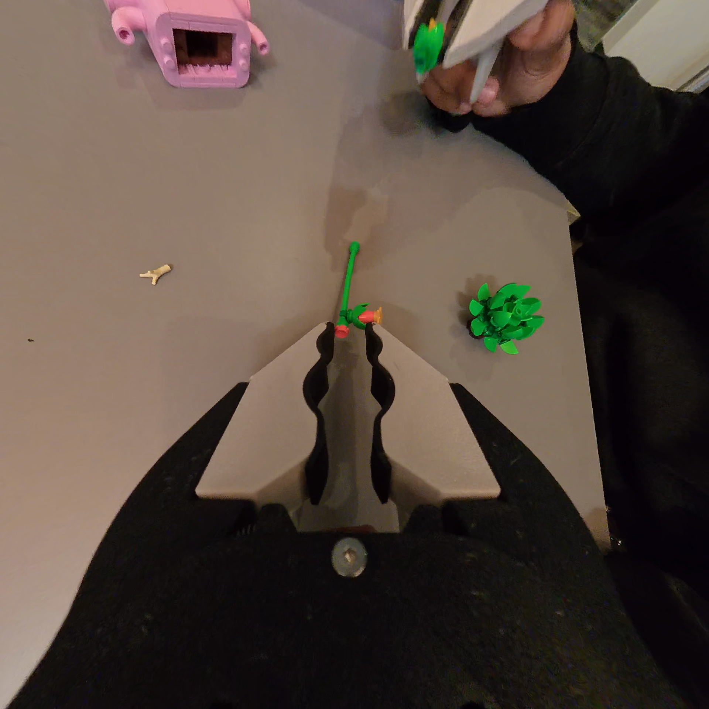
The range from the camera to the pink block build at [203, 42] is 17.1 centimeters.
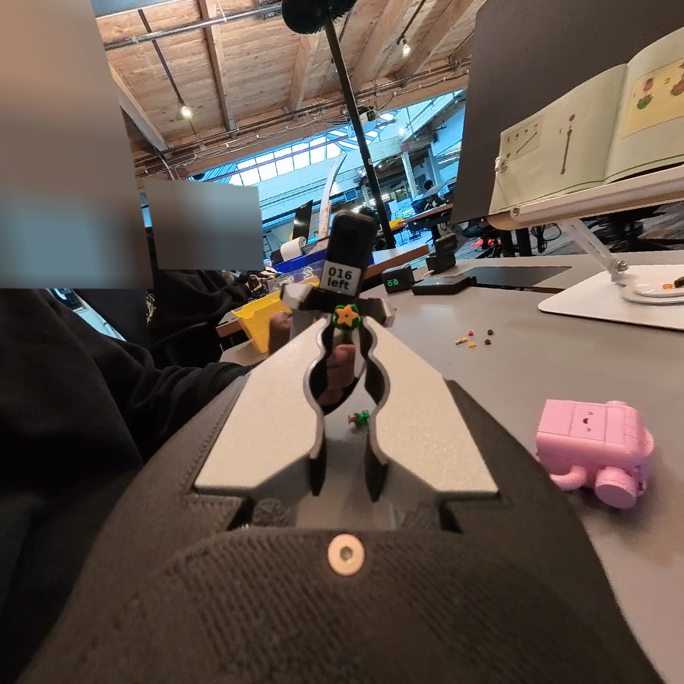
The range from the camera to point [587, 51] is 29.4 centimeters.
